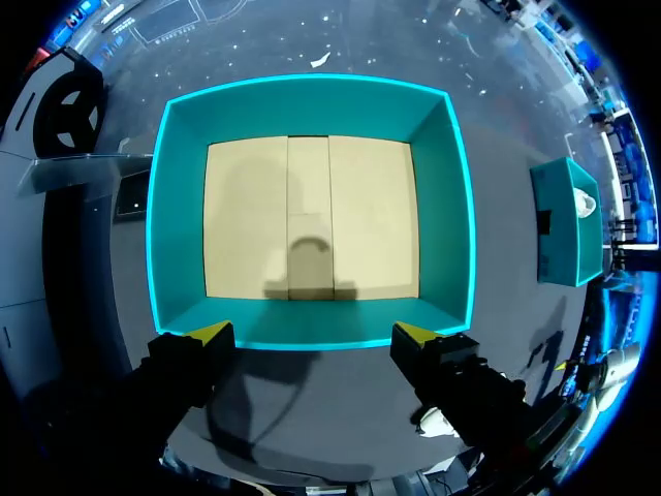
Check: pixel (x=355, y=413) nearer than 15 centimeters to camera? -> No
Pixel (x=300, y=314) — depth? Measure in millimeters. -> 275 millimeters
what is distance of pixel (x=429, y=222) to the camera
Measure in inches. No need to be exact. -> 12 inches
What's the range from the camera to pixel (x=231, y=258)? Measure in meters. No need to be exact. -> 0.33 meters
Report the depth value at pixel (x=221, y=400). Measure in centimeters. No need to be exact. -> 33 centimeters
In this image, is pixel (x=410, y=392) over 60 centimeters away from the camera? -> No
